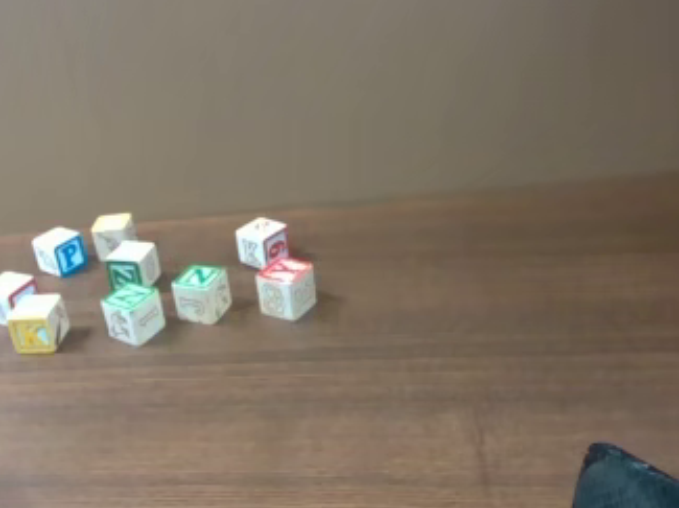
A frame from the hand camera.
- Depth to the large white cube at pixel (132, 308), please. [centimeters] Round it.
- 46cm
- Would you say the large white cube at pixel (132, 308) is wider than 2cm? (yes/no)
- Yes
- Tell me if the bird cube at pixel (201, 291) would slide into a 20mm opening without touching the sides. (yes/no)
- No
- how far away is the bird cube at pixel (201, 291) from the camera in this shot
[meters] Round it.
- 0.47m
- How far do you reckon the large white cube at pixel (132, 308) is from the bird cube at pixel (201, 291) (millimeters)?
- 48mm
